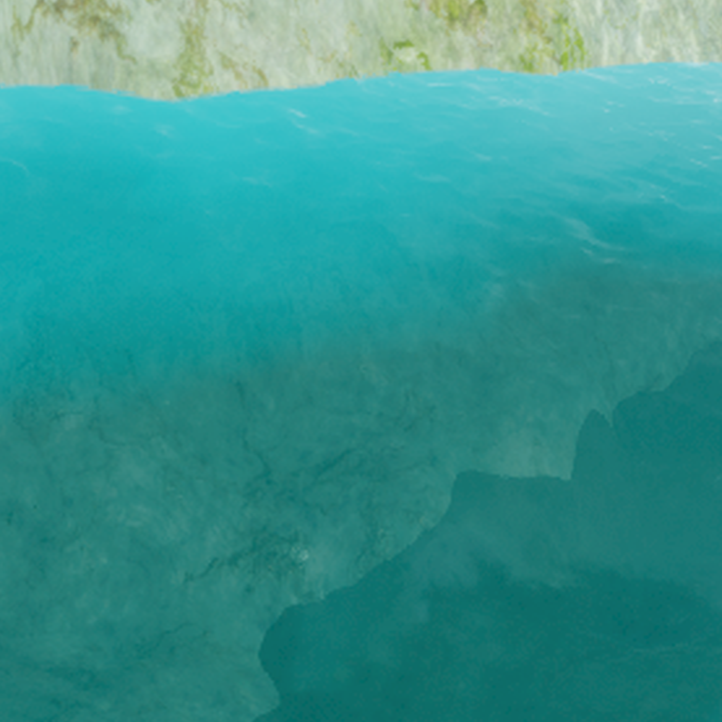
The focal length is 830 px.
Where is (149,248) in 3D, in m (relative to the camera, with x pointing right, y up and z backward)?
(-4.81, 2.57, -19.63)

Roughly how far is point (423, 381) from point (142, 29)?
11173mm

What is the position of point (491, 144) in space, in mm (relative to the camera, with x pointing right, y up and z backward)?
(3922, 6389, -24596)

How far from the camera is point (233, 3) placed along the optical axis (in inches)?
882

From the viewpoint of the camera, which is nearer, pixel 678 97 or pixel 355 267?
pixel 355 267

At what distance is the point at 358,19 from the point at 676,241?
1156cm

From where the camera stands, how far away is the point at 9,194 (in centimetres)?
2075

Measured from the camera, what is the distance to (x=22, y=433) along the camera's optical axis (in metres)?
17.8

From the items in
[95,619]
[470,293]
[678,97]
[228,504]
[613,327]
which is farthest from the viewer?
[678,97]

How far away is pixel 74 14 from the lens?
20.7m

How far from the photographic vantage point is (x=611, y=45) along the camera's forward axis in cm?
2722

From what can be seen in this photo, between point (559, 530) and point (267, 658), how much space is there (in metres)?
7.59

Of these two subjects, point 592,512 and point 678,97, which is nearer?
point 592,512

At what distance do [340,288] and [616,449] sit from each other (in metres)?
8.84

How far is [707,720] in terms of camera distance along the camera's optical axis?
13347mm

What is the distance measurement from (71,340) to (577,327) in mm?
13687

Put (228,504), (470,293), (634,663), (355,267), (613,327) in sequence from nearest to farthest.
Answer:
(634,663) < (228,504) < (355,267) < (470,293) < (613,327)

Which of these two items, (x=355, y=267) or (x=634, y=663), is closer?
(x=634, y=663)

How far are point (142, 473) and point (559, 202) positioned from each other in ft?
47.8

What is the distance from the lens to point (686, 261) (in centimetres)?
2518

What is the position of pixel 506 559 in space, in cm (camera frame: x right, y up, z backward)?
(341, -457, -1898)

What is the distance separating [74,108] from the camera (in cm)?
2122

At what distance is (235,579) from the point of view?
59.1 feet
